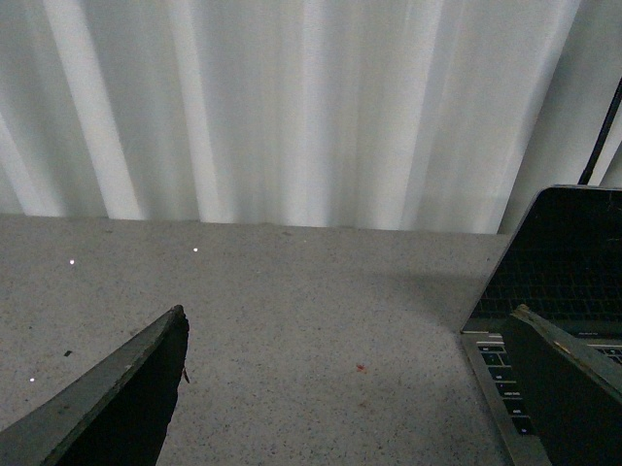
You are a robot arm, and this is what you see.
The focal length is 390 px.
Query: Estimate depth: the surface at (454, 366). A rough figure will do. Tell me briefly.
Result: Roughly 40 cm.
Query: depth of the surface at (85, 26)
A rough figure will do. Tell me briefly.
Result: 48 cm from the camera.
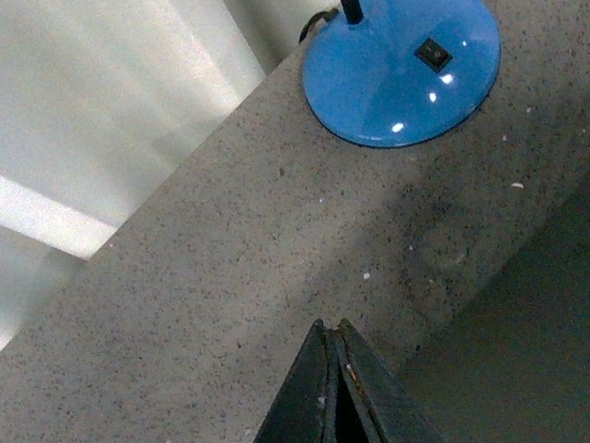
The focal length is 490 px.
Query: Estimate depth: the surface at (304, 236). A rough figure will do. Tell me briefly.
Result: Roughly 34 cm.
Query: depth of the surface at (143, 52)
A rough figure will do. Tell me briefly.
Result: 32 cm from the camera.
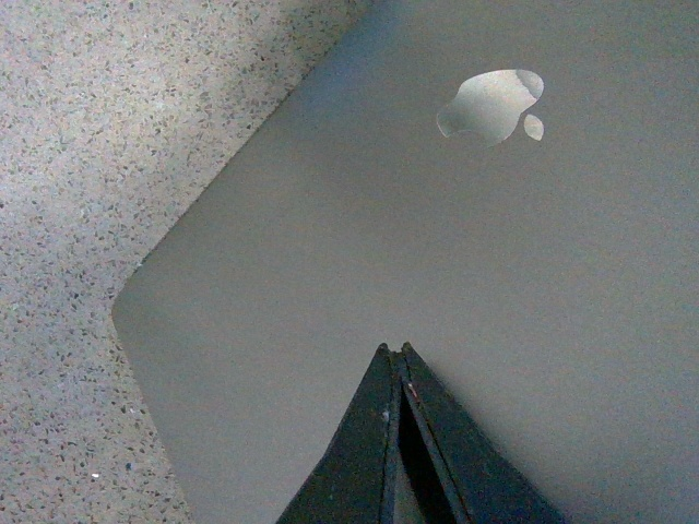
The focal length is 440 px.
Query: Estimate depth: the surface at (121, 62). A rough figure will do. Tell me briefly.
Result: Roughly 23 cm.
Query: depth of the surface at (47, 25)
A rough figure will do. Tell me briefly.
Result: 24 cm from the camera.
